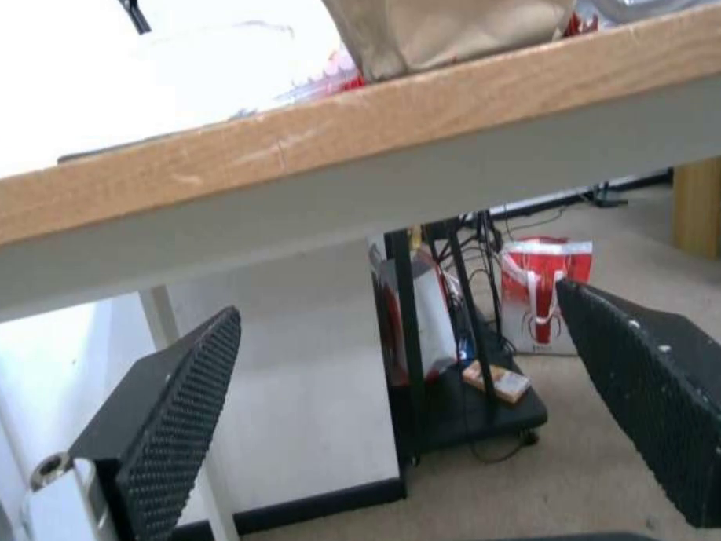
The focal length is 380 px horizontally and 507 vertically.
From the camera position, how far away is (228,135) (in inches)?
6.25

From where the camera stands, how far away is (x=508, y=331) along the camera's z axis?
4.670 feet

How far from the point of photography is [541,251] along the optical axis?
1341mm

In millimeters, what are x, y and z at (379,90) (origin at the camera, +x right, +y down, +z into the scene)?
(8, -55, 155)

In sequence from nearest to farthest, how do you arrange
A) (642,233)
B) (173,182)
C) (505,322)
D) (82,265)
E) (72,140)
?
(173,182) < (82,265) < (72,140) < (505,322) < (642,233)

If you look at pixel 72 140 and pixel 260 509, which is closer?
pixel 72 140

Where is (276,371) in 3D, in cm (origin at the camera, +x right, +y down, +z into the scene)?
(-20.2, 18.5, 91.9)

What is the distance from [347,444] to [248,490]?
27.9 centimetres

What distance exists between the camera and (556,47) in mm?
151

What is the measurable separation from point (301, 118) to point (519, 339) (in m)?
1.41

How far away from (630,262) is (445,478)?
4.943 ft

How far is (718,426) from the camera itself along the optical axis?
0.216 ft

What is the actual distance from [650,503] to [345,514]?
725 millimetres

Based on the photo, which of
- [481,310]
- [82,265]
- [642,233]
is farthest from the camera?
[642,233]

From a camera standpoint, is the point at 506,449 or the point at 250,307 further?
the point at 506,449

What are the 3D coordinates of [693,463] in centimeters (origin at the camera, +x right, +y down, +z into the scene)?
(6.4, 2.8, 7.2)

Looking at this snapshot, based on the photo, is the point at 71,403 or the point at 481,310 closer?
the point at 71,403

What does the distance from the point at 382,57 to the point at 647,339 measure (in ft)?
0.53

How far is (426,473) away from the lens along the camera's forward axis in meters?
1.06

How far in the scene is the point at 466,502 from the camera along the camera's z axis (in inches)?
37.54

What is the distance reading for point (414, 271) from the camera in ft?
3.80

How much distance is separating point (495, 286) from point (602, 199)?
186.1cm

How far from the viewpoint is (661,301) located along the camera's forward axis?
1537mm
